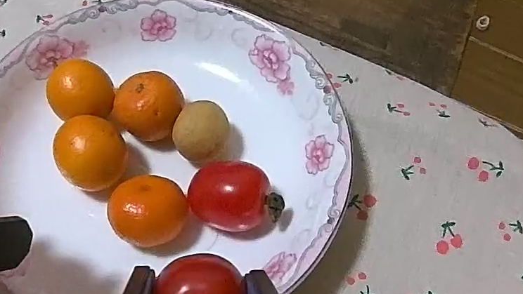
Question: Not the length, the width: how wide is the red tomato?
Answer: The physical width of the red tomato comes out to 0.041 m.

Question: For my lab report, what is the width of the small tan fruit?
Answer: The width of the small tan fruit is 0.026 m.

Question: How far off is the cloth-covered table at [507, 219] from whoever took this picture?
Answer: Looking through the camera, the cloth-covered table is about 0.229 m away.

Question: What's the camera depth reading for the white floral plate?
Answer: The range from the camera to the white floral plate is 0.250 m.

